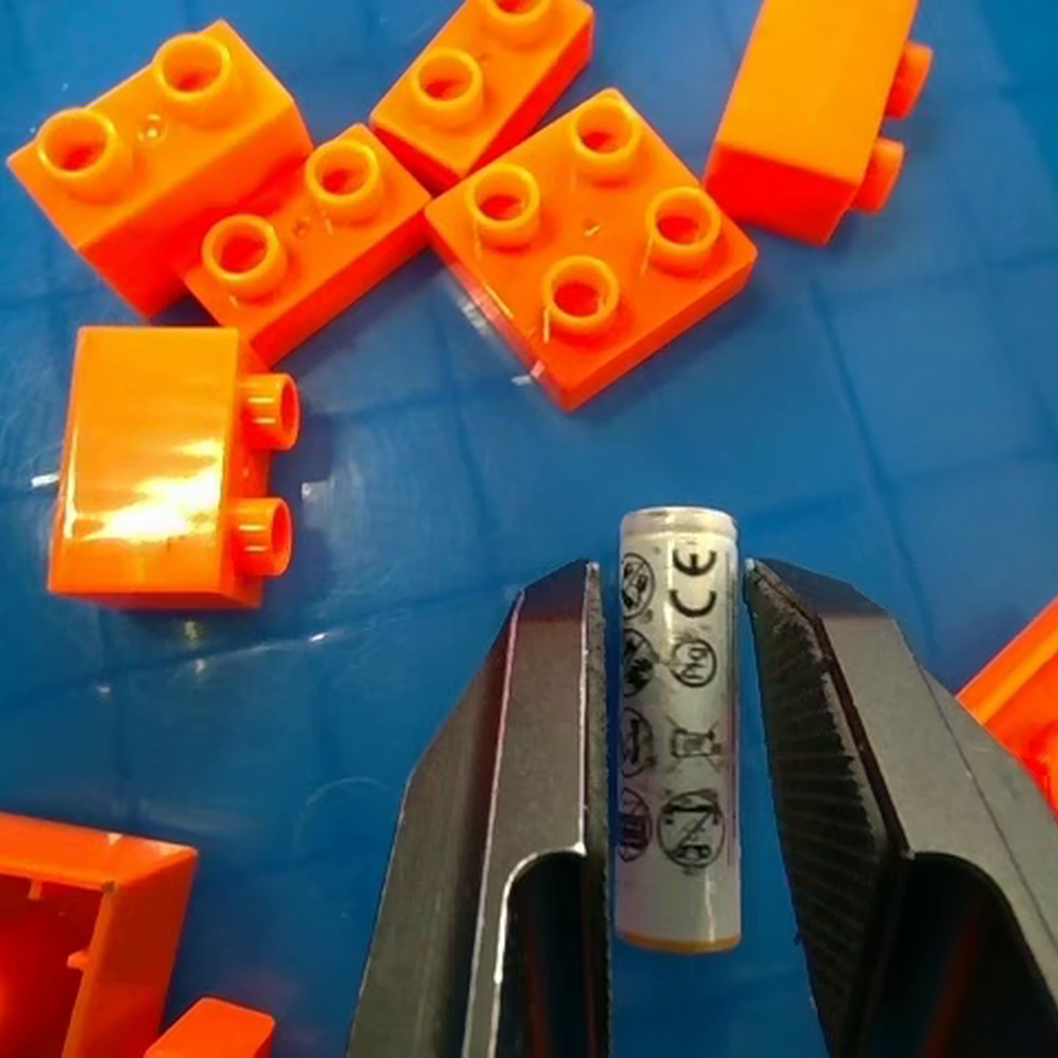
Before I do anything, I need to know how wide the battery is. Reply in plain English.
To fit around the battery, the fingers should spread 1.3 cm.
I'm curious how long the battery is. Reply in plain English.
The true length of the battery, not its pixel size, is 5.1 cm.
